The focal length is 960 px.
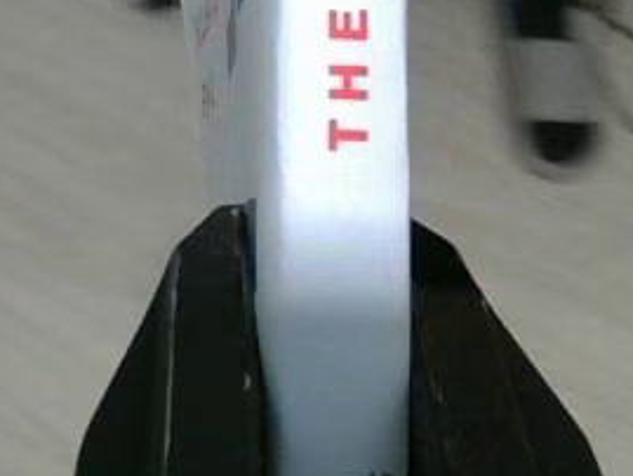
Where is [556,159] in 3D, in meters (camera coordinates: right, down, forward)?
(0.262, -0.088, 1.091)

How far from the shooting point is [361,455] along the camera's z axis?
0.248 ft

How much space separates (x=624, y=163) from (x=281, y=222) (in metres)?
1.12

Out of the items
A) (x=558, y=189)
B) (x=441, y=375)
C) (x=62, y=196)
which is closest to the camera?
(x=441, y=375)

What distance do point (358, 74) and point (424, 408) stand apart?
0.03 meters

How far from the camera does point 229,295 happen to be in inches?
3.14

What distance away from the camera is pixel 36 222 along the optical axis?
34.26 inches

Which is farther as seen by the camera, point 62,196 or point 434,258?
point 62,196

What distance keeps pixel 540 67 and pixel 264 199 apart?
42.15 inches

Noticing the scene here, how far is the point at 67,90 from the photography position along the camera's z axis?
932mm

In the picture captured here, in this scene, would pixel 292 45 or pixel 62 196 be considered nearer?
pixel 292 45

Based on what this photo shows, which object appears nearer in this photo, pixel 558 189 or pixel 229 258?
pixel 229 258

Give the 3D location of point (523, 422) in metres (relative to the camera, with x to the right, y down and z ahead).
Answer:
(0.014, 0.013, 0.072)

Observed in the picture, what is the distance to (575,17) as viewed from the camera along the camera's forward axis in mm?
1126

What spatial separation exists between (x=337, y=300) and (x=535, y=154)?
105.2 cm

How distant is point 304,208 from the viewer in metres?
0.07

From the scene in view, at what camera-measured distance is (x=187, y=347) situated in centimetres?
7.4

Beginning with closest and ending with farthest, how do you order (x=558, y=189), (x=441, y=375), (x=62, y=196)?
(x=441, y=375) < (x=62, y=196) < (x=558, y=189)

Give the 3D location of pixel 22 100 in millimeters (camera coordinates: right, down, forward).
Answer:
(-290, -133, 918)

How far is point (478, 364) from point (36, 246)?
0.83 m

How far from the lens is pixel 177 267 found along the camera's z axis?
8.4 cm

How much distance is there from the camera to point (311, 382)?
0.245 ft
